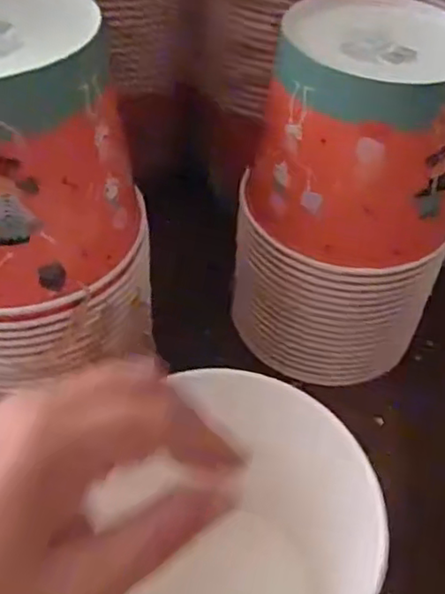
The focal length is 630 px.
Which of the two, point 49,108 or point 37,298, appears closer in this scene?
point 49,108

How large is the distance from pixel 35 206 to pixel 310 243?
204mm

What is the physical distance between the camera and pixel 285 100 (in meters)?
0.385

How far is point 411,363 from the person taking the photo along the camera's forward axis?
552mm

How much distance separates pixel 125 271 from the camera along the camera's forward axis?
15.69 inches

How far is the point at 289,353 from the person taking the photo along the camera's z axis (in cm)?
52.4

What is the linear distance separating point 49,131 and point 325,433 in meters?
0.208

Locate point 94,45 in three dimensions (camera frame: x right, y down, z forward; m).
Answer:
(-0.064, -0.125, 0.309)

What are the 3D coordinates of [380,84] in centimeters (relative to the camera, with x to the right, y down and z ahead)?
(9.0, -12.1, 34.8)

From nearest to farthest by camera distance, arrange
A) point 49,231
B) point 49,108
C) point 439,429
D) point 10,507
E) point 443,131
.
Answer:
1. point 10,507
2. point 49,108
3. point 49,231
4. point 443,131
5. point 439,429

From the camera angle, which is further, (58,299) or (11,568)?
(58,299)

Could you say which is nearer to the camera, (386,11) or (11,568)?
(11,568)

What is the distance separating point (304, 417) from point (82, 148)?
0.600 ft

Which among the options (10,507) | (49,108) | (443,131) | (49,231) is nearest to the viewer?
(10,507)

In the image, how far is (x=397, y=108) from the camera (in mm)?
355

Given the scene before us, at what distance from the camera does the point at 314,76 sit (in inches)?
14.16

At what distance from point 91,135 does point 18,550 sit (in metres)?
0.206

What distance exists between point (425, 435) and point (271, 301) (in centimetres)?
16.9

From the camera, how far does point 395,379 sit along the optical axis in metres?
0.553

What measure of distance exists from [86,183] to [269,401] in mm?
152

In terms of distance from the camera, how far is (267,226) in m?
0.464

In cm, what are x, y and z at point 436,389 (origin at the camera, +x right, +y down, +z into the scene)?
(18.2, 7.9, 53.1)

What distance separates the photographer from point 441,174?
1.278 ft
